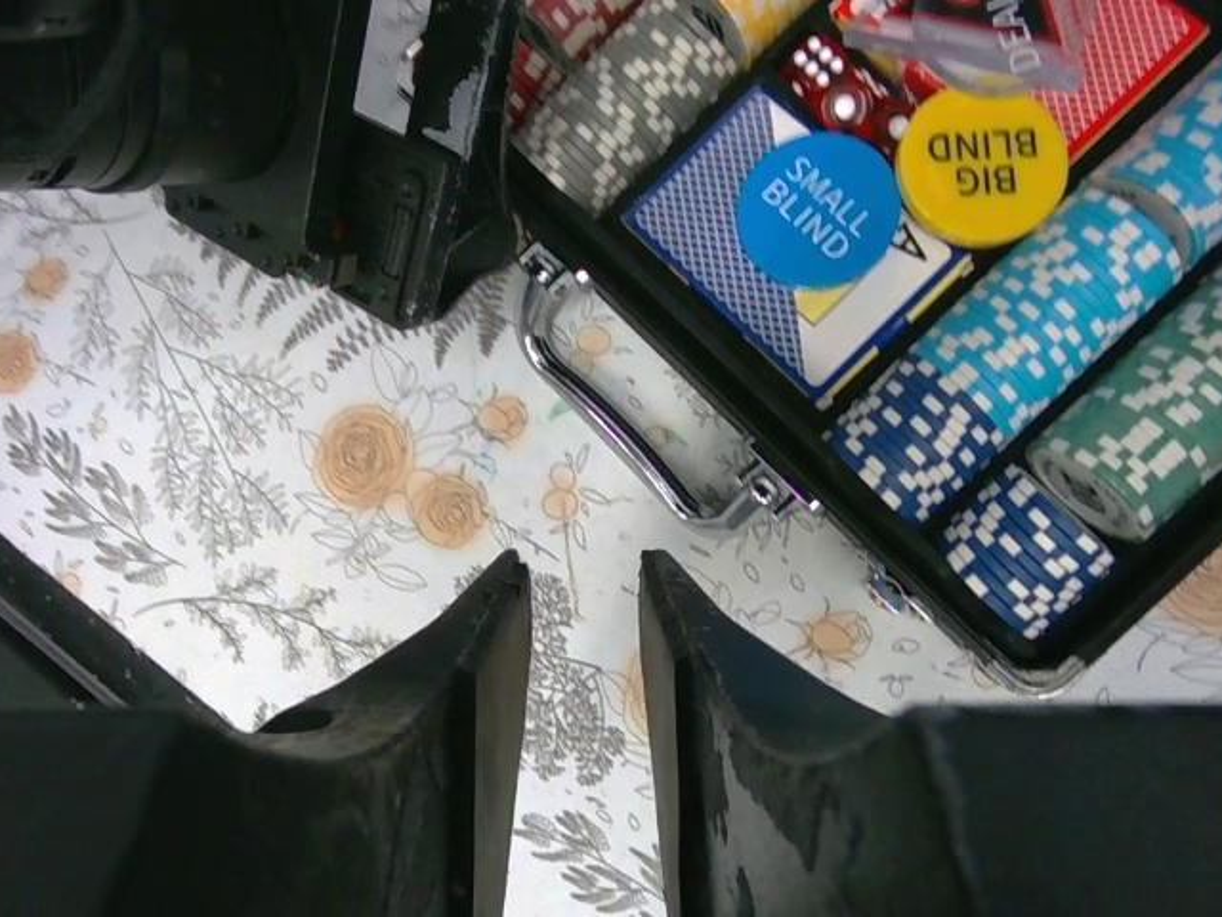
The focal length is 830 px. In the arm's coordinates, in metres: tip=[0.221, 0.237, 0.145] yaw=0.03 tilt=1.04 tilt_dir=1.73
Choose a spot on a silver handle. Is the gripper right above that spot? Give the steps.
Silver handle: at (554, 285)
Spot straight below the gripper: (676, 578)
Offset right in the picture ≈ -0.035 m
Offset up in the picture ≈ 0.097 m
Picture right, in the arm's axes = (cos(yaw), sin(yaw)) = (cos(0.03), sin(0.03)) = (1.000, 0.030)
Picture up, in the arm's axes = (-sin(yaw), cos(yaw)) = (-0.030, 1.000)
Move = offset right × picture right + offset up × picture up = -0.035 × (1.000, 0.030) + 0.097 × (-0.030, 1.000) = (-0.038, 0.096) m
Goal = tip + move = (0.221, 0.237) + (-0.038, 0.096) = (0.183, 0.333) m
Distance to move = √((-0.038)² + 0.096²) = 0.103 m
Lined up (within 0.02 m)? 0.103 ≥ 0.02, so no
